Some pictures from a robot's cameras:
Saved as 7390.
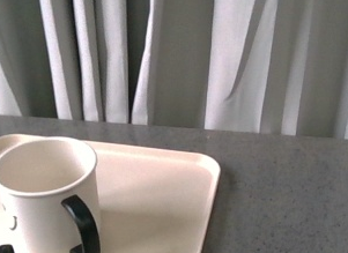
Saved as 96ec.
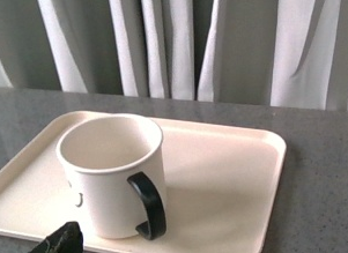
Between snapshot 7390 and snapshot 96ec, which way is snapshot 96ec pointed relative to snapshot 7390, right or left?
left

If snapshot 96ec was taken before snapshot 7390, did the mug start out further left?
no

